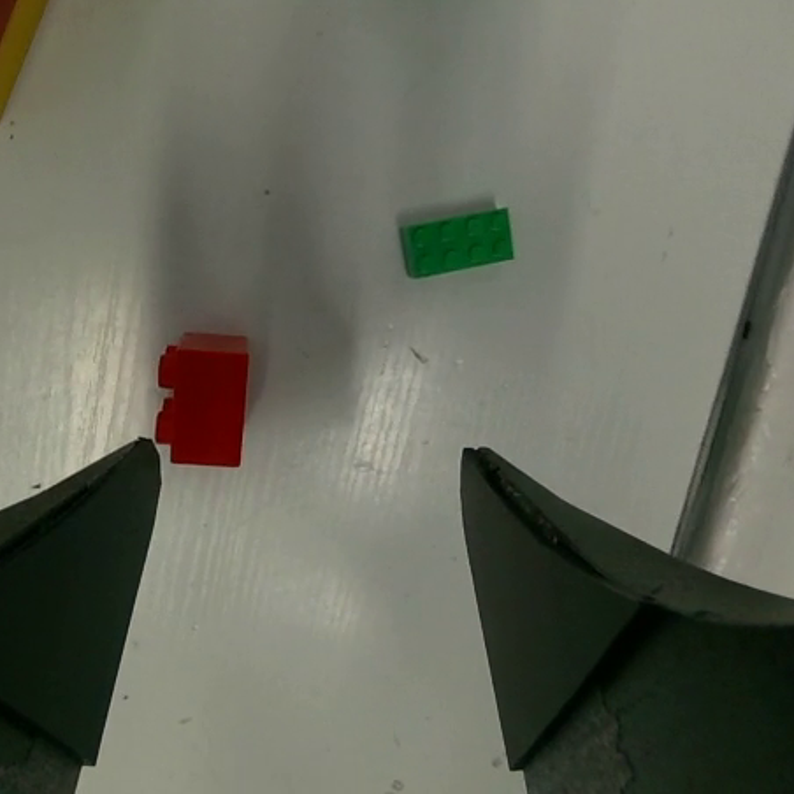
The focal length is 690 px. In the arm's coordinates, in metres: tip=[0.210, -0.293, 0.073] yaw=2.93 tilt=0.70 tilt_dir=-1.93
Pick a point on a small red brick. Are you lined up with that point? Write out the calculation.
Small red brick: pixel (204, 401)
Going straight down, the gripper lands at: (291, 390)
Offset right in the picture: about -0.025 m
Offset up in the picture: about 0.004 m
Picture right, in the arm's axes = (cos(yaw), sin(yaw)) = (cos(2.93), sin(2.93)) = (-0.978, 0.210)
Picture up, in the arm's axes = (-sin(yaw), cos(yaw)) = (-0.210, -0.978)
Move = offset right * picture right + offset up * picture up = -0.025 * (-0.978, 0.210) + 0.004 * (-0.210, -0.978) = (0.024, -0.009) m
Target = tip + move = (0.210, -0.293) + (0.024, -0.009) = (0.234, -0.302) m
Distance to move = sqrt(0.024^2 + (-0.009)^2) = 0.026 m
Lined up (within 0.02 m)? 0.026 >= 0.02, so no
